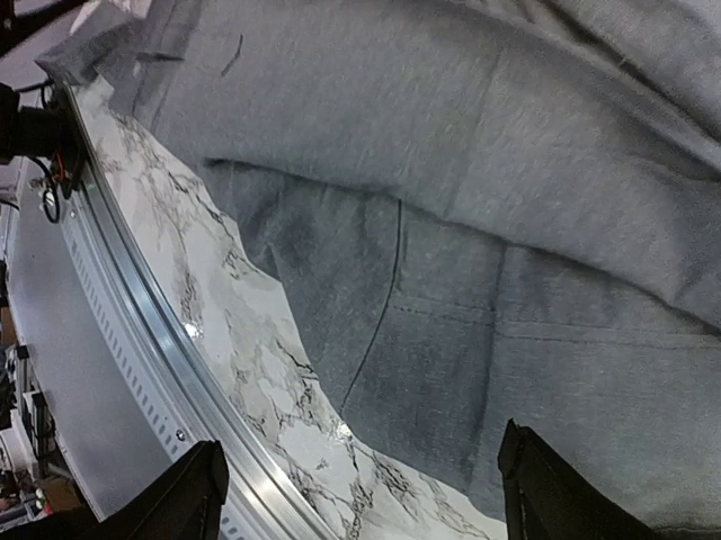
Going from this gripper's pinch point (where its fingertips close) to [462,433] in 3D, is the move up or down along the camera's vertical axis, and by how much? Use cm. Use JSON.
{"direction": "down", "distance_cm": 2.2}

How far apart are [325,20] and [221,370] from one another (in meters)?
0.220

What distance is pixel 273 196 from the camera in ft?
0.625

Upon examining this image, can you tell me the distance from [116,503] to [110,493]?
0.016 meters

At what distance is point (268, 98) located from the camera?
0.648 ft

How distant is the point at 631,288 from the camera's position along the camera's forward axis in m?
0.119

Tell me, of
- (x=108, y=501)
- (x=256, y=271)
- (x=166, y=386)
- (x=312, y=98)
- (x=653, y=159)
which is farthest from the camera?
(x=108, y=501)

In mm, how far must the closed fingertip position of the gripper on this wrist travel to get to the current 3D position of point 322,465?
127

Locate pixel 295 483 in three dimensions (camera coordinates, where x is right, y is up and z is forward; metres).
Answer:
(-0.035, -0.135, 0.216)

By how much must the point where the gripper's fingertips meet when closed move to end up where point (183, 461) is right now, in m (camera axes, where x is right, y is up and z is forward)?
(-0.041, 0.005, -0.015)

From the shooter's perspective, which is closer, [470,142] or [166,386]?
[470,142]

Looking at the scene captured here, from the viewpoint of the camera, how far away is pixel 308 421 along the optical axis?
0.675 feet

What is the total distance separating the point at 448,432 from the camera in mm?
160

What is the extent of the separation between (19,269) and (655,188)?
0.854 meters

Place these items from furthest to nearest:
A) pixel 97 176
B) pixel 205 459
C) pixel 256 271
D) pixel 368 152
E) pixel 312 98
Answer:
pixel 97 176 → pixel 256 271 → pixel 312 98 → pixel 368 152 → pixel 205 459

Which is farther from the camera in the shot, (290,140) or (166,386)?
(166,386)

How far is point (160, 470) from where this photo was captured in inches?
12.09

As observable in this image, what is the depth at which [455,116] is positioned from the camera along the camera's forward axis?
146mm

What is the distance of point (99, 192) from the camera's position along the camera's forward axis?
32.0cm

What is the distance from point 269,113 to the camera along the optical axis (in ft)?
0.635

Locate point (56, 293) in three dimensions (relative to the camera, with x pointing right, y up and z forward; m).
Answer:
(-0.394, -0.034, 0.416)

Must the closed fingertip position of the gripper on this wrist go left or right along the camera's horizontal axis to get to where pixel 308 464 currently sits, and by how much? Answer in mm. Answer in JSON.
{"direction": "left", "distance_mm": 27}

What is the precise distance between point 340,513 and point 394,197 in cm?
18.3

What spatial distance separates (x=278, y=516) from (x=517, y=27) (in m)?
0.313

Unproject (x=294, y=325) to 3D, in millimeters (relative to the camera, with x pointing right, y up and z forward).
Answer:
(-30, -31, 204)

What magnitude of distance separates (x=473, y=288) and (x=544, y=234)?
0.124ft
